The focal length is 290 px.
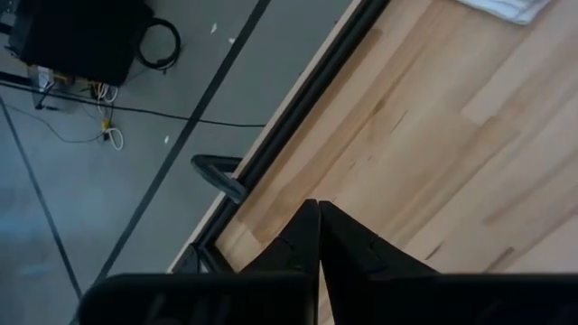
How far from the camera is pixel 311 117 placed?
36.2 centimetres

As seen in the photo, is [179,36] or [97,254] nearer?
[179,36]

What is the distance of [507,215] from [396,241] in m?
0.100

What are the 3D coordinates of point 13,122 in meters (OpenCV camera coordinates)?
(-3.075, -0.475, 3.199)

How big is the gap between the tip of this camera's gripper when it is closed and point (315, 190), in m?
0.243

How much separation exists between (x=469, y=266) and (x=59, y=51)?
2.361 m

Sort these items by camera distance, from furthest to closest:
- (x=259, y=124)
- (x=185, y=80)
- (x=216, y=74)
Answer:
(x=185, y=80)
(x=216, y=74)
(x=259, y=124)

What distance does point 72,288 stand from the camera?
2296 mm

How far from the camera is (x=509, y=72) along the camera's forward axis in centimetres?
26.2

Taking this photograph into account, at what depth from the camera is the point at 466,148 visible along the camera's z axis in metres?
0.275

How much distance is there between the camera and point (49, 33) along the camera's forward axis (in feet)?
5.626

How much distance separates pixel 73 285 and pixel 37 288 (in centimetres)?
57.4

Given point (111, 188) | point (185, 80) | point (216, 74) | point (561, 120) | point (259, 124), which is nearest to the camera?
point (561, 120)

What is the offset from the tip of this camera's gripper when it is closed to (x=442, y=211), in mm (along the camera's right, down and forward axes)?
(136, 26, 172)

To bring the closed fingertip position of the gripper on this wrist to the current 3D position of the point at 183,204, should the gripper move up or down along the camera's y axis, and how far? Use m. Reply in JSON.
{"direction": "down", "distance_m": 0.224}

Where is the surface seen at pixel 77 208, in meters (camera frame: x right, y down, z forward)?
(-1.816, 0.363, 2.454)

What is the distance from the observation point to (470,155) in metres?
0.273

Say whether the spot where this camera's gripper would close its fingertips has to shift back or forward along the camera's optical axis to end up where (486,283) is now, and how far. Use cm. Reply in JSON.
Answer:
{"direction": "back", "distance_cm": 7.5}

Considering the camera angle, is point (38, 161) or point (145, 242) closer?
point (145, 242)

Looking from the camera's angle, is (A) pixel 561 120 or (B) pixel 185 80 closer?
(A) pixel 561 120

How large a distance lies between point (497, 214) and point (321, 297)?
0.658ft

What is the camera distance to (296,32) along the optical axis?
4.817 ft

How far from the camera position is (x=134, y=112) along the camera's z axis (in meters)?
2.147

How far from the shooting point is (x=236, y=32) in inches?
66.26

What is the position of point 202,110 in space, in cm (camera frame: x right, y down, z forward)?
(-53.8, -33.3, 177.6)

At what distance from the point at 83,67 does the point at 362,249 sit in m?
2.456

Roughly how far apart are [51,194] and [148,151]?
57.41 inches
